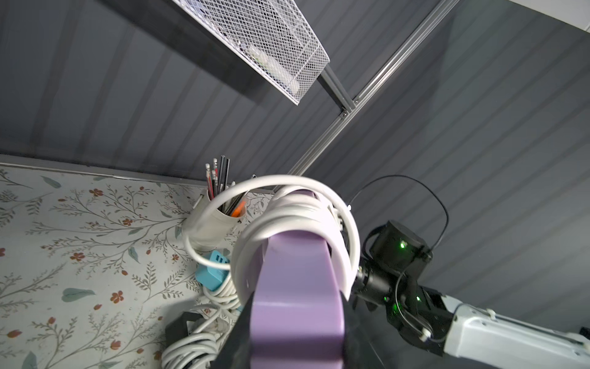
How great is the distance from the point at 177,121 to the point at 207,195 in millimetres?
185

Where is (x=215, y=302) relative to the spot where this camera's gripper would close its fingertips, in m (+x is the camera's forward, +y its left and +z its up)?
(0.292, 0.148, -0.157)

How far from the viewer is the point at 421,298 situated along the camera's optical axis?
12.14 inches

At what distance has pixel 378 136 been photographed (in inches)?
29.53

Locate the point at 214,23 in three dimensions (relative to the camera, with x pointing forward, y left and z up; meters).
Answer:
(0.281, 0.109, 0.205)

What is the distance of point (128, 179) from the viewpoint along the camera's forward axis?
0.449 m

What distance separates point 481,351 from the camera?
0.267m

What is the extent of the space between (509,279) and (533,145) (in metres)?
0.335

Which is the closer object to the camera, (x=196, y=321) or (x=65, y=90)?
(x=196, y=321)

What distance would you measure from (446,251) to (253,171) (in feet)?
2.172

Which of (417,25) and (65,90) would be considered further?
(417,25)

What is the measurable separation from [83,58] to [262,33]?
283 mm

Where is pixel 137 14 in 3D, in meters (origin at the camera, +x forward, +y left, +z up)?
(0.315, 0.240, 0.244)

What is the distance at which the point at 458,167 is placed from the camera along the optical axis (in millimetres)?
622

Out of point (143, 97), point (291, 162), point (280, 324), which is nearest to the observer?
point (280, 324)

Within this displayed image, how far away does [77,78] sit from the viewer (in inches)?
12.96

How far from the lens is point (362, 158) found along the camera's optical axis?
773 mm

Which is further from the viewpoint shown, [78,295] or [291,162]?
[291,162]

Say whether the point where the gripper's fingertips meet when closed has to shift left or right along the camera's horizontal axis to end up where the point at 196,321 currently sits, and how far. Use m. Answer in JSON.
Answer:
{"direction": "left", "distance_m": 0.041}

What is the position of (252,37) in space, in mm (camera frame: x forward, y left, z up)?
(366, 74, 243)

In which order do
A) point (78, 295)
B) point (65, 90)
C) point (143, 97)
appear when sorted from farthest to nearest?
point (143, 97) > point (65, 90) > point (78, 295)

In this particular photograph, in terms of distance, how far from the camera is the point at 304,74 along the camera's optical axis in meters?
0.408

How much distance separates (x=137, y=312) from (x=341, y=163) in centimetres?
70.3

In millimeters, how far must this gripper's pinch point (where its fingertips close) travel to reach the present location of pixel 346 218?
63

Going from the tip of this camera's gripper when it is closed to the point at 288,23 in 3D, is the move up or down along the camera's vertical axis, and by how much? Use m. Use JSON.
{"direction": "up", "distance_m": 0.327}

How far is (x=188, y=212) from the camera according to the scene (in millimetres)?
503

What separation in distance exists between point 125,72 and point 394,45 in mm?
758
